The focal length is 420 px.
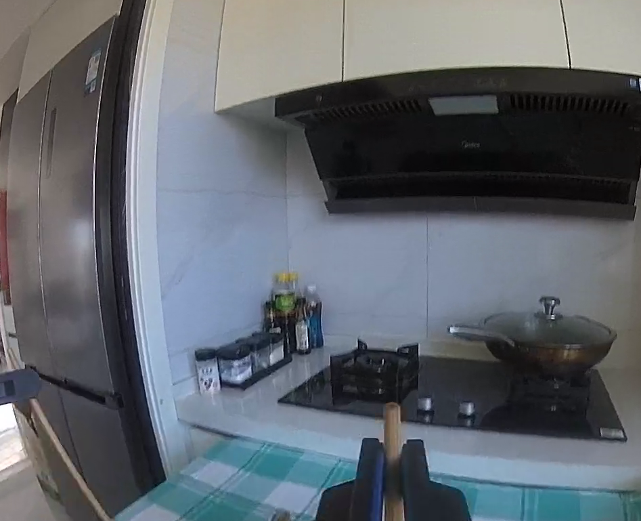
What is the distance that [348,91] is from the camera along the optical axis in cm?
90.5

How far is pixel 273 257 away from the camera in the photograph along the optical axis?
1.345 metres

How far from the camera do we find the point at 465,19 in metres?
0.760

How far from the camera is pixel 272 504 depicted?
605 mm

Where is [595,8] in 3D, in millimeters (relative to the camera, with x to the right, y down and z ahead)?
(534, -581, 626)

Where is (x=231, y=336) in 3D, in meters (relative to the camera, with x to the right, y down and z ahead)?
(-0.254, 0.206, 1.150)

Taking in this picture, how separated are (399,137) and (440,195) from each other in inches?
7.71

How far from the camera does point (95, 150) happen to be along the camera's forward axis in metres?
0.929

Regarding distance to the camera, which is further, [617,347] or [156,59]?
[617,347]

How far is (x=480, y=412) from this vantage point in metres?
0.763

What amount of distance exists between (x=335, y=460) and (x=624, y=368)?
0.861 m

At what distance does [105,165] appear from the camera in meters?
0.884

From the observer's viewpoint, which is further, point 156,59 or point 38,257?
point 38,257

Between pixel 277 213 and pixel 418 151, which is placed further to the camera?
pixel 277 213

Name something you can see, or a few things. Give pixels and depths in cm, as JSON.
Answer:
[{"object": "tall fridge", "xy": [57, 223], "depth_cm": 107.1}, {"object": "lidded wok", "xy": [545, 337], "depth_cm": 72.6}, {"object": "black gas hob", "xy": [464, 400], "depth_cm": 82.8}]

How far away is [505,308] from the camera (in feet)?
3.643

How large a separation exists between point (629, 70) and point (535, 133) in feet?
0.992

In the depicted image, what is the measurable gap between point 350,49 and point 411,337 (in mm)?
850
